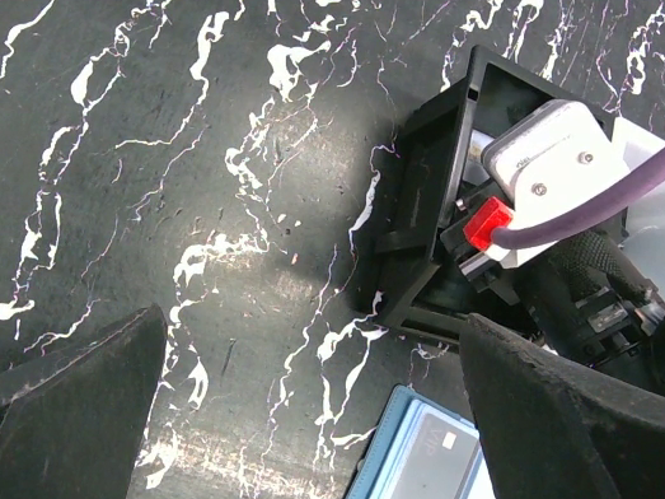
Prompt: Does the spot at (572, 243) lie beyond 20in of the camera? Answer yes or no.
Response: No.

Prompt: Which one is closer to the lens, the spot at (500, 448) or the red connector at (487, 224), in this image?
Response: Looking at the spot at (500, 448) and the red connector at (487, 224), the camera sits closer to the spot at (500, 448).

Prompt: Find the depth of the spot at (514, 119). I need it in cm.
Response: The distance between the lens and the spot at (514, 119) is 36.6cm.

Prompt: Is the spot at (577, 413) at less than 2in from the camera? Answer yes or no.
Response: No.

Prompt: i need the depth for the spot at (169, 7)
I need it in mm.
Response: The spot at (169, 7) sits 319mm from the camera.

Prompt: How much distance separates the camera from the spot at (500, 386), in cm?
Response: Measured from the camera, the spot at (500, 386) is 11.7cm away.

